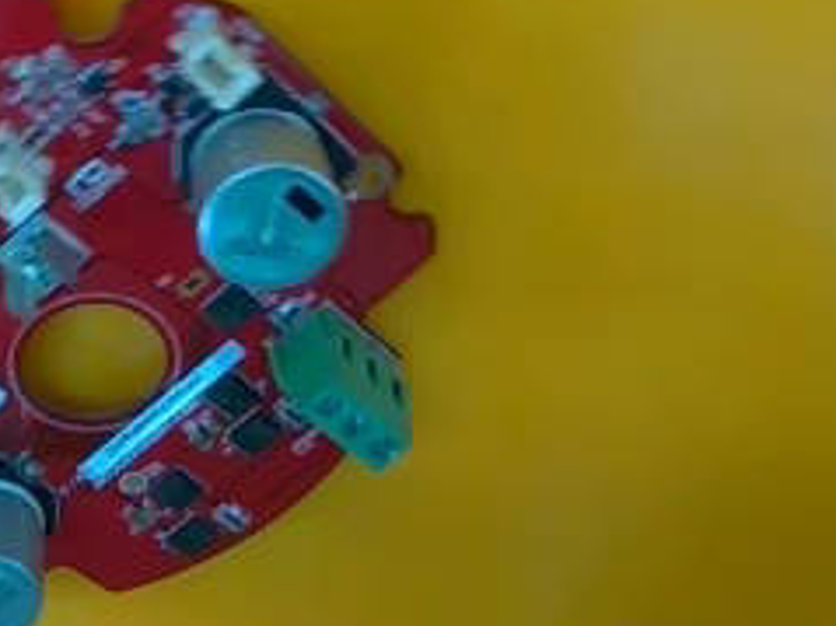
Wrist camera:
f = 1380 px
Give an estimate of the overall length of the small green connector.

2.0 cm

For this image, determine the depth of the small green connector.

16.5 cm

